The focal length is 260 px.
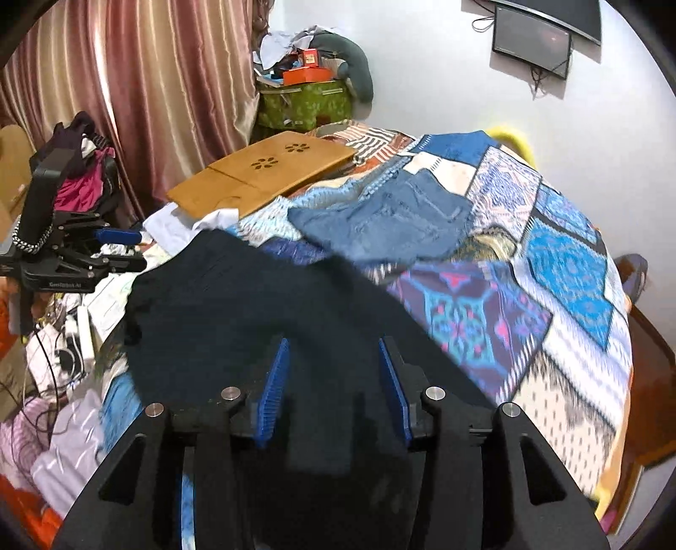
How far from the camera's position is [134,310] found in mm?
262

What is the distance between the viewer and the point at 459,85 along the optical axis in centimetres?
97.5

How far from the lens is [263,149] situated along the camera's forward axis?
29.69 inches

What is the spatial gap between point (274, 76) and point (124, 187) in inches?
43.71

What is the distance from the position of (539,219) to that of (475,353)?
435 millimetres

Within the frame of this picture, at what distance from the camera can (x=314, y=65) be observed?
107.6 centimetres

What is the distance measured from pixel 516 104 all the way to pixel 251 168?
1307 mm

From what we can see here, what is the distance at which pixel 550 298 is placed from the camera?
0.293 meters

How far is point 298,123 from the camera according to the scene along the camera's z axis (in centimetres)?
132.3

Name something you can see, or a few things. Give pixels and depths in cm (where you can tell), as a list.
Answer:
- patchwork quilt [562,253]
- black fabric pants [252,305]: 23.6 cm

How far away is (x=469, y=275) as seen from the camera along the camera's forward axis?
0.294 m

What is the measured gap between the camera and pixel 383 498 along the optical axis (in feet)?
0.428

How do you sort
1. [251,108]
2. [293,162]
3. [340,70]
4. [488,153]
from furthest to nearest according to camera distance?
[251,108] → [340,70] → [293,162] → [488,153]

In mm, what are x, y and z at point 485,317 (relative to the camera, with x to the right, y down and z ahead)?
(187, 44, 276)

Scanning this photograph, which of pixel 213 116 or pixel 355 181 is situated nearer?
pixel 355 181

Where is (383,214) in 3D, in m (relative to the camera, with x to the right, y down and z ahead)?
(0.096, -0.126, 0.468)

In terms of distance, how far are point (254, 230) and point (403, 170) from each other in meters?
0.355

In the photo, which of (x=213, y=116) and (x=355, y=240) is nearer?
(x=355, y=240)
